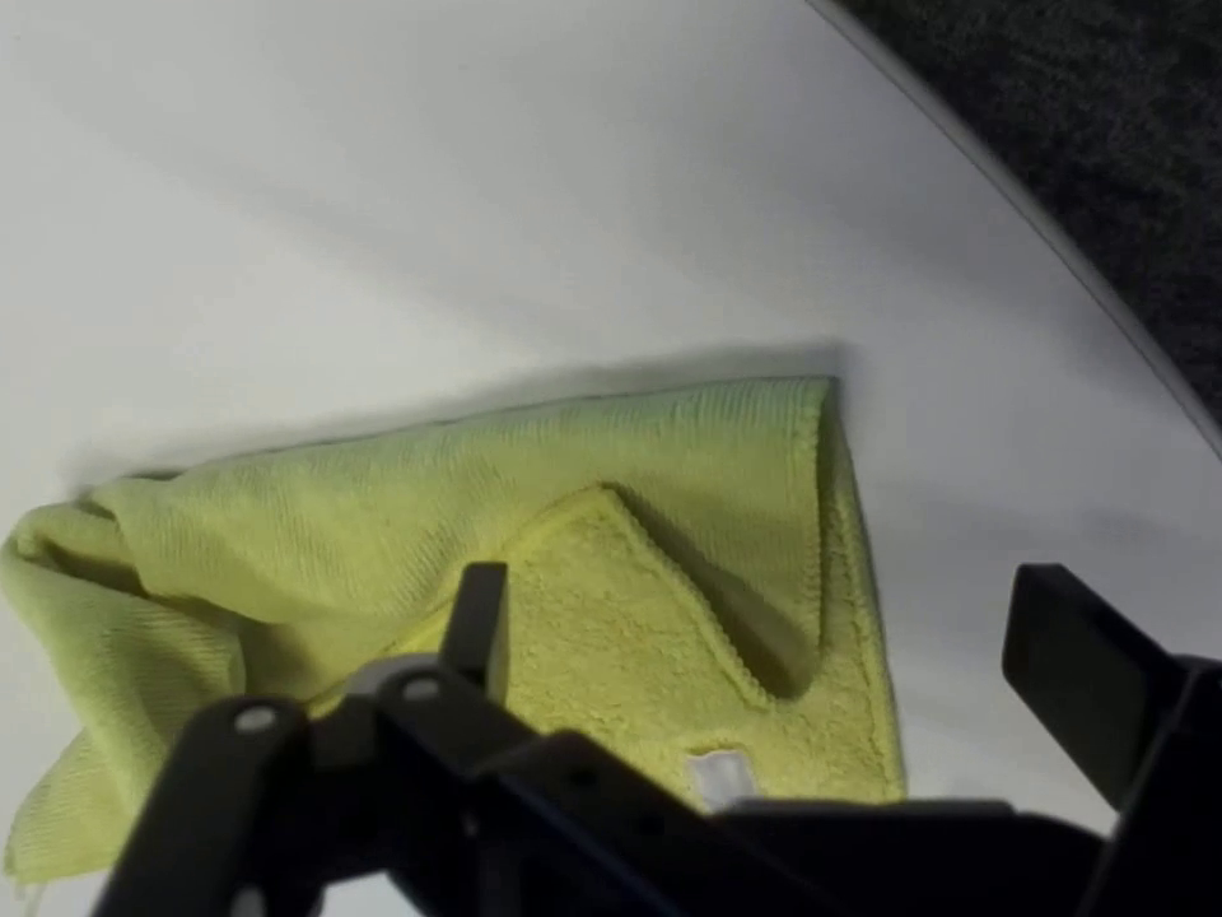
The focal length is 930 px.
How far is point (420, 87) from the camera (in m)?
0.198
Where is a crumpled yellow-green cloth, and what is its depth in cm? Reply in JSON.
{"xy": [365, 522], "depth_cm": 23.6}
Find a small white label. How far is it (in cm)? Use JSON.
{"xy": [722, 777], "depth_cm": 26.4}
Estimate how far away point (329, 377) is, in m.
0.239
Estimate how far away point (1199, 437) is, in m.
0.187
